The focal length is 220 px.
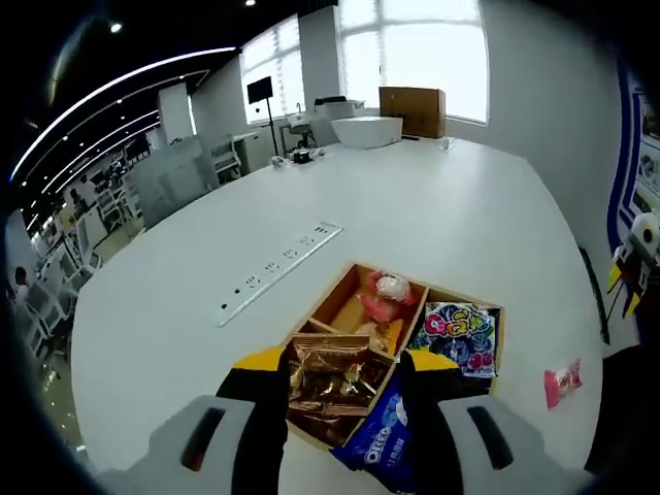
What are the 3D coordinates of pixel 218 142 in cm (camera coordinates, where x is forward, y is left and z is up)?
(226.1, 163.8, 142.3)

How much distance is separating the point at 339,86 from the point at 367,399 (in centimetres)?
289.1

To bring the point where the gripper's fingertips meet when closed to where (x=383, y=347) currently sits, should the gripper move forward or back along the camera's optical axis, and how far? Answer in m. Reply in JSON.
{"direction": "forward", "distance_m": 0.059}

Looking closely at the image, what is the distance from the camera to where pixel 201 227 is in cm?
48.9

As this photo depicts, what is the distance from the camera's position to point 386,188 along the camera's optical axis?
0.570m

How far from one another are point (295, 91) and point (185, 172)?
8.667 ft

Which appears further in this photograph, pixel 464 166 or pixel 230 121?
pixel 230 121

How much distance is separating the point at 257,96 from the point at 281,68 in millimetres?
604

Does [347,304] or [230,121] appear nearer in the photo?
[347,304]

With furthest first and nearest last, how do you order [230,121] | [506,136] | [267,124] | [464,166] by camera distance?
1. [230,121]
2. [267,124]
3. [506,136]
4. [464,166]

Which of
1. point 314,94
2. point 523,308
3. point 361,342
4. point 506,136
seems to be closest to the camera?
point 361,342

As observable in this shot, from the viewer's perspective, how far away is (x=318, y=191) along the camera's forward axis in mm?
584

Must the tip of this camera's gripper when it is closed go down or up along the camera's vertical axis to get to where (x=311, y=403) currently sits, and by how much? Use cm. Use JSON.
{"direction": "down", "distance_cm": 7.1}

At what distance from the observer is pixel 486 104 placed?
1.357m

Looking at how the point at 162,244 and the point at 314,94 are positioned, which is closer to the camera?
the point at 162,244

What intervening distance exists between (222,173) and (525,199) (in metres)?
3.122

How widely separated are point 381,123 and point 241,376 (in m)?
1.151

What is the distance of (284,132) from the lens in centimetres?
280.1

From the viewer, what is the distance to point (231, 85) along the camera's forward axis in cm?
299.6

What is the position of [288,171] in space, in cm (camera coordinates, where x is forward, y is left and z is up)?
(77.1, 20.5, 30.1)

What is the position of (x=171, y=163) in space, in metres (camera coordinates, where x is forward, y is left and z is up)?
(0.736, 0.819, 0.418)

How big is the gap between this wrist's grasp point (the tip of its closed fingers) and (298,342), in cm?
6.1

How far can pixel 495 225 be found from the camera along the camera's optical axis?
0.400 meters

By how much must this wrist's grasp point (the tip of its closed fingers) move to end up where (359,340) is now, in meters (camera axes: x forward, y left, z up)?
(0.045, -0.017, -0.025)

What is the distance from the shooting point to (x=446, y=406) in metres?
0.053

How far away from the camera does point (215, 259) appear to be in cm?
37.6

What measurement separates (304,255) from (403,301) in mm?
204
